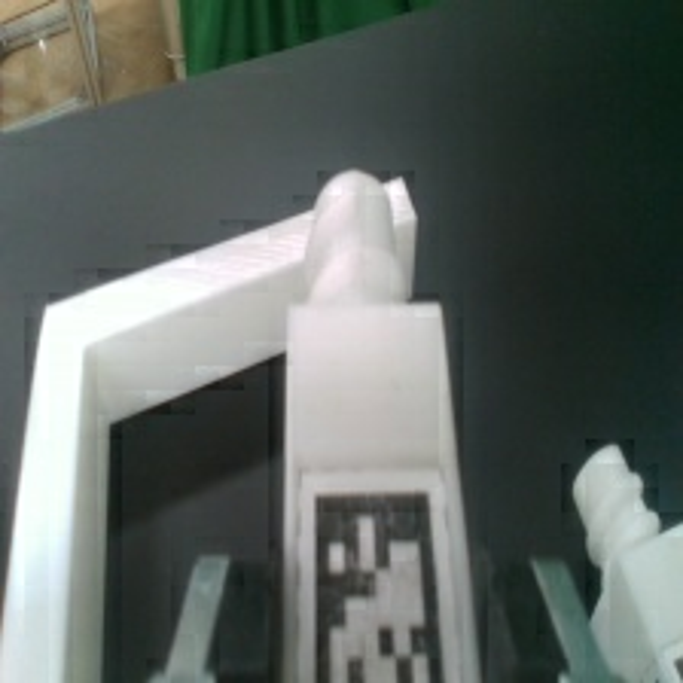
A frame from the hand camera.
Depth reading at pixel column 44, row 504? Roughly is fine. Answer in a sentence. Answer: Relative to the camera, pixel column 44, row 504 sits at a depth of 7 inches.
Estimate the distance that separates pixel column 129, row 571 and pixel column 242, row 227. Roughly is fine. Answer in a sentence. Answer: The straight-line distance between pixel column 129, row 571 and pixel column 242, row 227 is 5 inches.
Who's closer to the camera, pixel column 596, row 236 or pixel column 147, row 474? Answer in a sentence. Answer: Comparing pixel column 596, row 236 and pixel column 147, row 474, the smaller distance from the camera belongs to pixel column 147, row 474.
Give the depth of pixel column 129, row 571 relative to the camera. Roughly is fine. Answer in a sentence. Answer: Relative to the camera, pixel column 129, row 571 sits at a depth of 8 inches.
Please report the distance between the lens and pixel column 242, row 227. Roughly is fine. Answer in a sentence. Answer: Pixel column 242, row 227 lies at roughly 11 inches from the camera.
